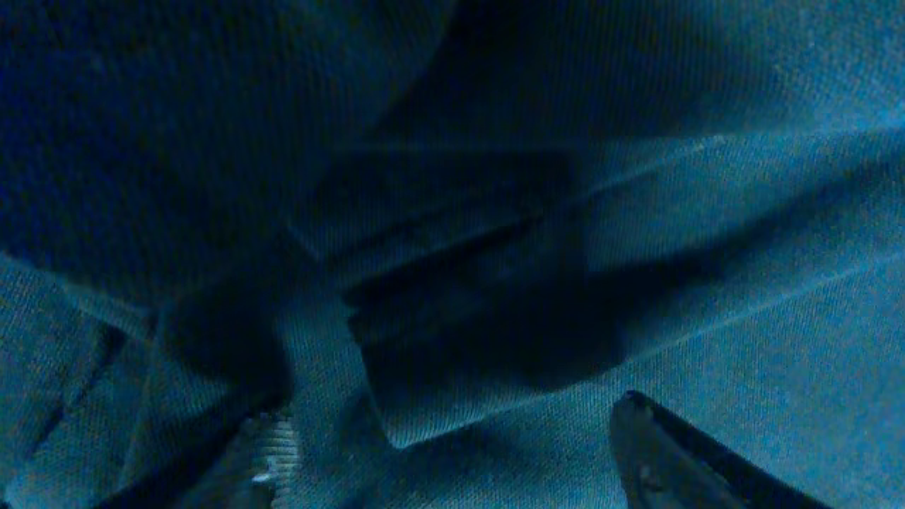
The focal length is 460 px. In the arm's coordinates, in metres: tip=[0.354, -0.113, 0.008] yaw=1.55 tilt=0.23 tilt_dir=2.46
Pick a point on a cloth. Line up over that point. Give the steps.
Cloth: at (733, 262)
Where the gripper would land: (451, 415)
Error right in the picture ~ 0.064 m
Error up in the picture ~ 0.030 m
Picture right, in the arm's axes = (cos(yaw), sin(yaw)) = (cos(1.55), sin(1.55)) = (0.021, 1.000)
Picture up, in the arm's axes = (-sin(yaw), cos(yaw)) = (-1.000, 0.021)
Move = error right * picture right + error up * picture up = 0.064 * (0.021, 1.000) + 0.030 * (-1.000, 0.021) = (-0.029, 0.065) m
New position = tip + move = (0.354, -0.113) + (-0.029, 0.065) = (0.325, -0.048) m
Distance to move = sqrt((-0.029)**2 + 0.065**2) = 0.071 m
Lined up before moving (within 0.02 m)? 0.071 >= 0.02, so no
